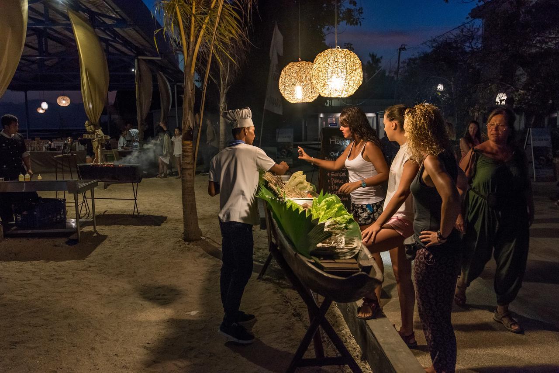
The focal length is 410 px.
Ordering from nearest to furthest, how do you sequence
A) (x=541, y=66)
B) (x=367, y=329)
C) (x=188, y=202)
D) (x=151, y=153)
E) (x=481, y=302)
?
1. (x=367, y=329)
2. (x=481, y=302)
3. (x=188, y=202)
4. (x=541, y=66)
5. (x=151, y=153)

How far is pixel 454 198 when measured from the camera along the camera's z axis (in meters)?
2.52

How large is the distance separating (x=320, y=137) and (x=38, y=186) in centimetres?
475

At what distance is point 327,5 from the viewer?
66.1 feet

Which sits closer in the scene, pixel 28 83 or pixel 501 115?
pixel 501 115

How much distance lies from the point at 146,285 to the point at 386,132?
3547 millimetres

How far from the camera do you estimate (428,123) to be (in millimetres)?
2750

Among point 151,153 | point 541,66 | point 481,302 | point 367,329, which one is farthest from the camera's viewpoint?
point 151,153

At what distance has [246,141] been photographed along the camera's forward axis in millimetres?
3877

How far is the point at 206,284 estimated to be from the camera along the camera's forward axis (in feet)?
17.3

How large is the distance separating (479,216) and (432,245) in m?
1.77

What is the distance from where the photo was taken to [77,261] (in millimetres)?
6148

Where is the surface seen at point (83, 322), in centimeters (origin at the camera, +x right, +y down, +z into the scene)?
(-198, 137, 413)

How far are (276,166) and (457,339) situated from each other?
224 cm

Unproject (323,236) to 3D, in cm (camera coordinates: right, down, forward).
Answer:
(28, 32, 260)

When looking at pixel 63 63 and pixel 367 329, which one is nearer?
pixel 367 329

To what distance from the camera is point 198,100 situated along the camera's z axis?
2041 cm

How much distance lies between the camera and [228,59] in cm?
1438

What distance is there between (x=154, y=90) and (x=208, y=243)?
62.1 ft

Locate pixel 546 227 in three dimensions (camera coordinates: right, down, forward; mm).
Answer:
(5049, 773, 7758)

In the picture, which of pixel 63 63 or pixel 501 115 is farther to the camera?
pixel 63 63

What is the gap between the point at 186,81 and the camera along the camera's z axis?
6.63 meters

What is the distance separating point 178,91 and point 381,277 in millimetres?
24768
